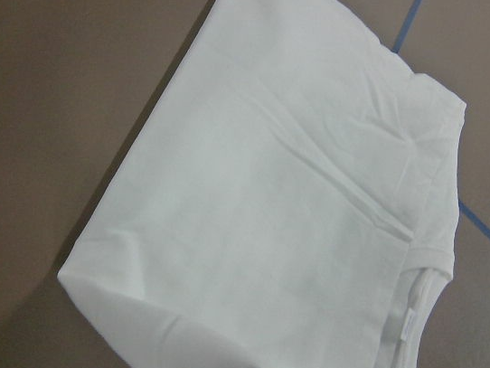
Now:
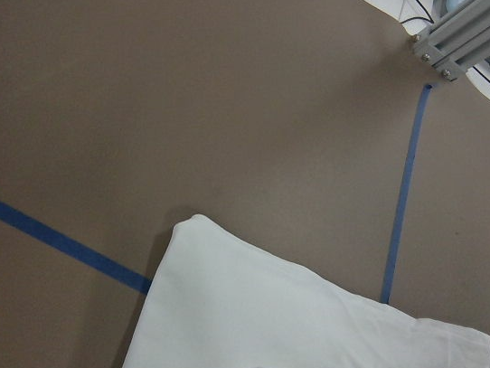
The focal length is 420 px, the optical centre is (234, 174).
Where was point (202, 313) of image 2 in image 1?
[265, 3]
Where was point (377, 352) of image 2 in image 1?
[383, 80]
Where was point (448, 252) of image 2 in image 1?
[449, 34]
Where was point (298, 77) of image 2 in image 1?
out of view
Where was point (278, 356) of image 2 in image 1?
[315, 55]
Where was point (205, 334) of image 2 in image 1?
[266, 19]
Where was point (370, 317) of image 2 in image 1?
[382, 55]
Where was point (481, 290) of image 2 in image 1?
[467, 71]
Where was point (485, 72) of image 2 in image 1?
out of view
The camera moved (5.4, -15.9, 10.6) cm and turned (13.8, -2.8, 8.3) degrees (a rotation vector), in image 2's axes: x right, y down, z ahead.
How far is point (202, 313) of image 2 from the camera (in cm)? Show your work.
Match in image 1: (265, 3)
Lens distortion: small
With the camera's turn undone = (265, 3) rotated by (-13.8, 2.8, -8.3) degrees = (267, 108)
Parallax in y = 108 - 313 = -205 px
Pixels from centre = 108 - 174 = -66 px
Depth = (focal length × move down - pixels from centre × move ahead) / parallax = (420 × (-15.9) - (-66) × 10.6) / (-205) = (-6678 - (-699.6)) / (-205) = -5978.4 / (-205) = 29.2 cm
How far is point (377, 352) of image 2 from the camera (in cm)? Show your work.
Match in image 1: (383, 80)
Lens distortion: small
With the camera's turn undone = (383, 80) rotated by (-13.8, 2.8, -8.3) degrees = (394, 160)
Parallax in y = 160 - 352 = -192 px
Pixels from centre = 160 - 174 = -14 px
Depth = (focal length × move down - pixels from centre × move ahead) / parallax = (420 × (-15.9) - (-14) × 10.6) / (-192) = (-6678 - (-148.4)) / (-192) = -6529.6 / (-192) = 34.0 cm
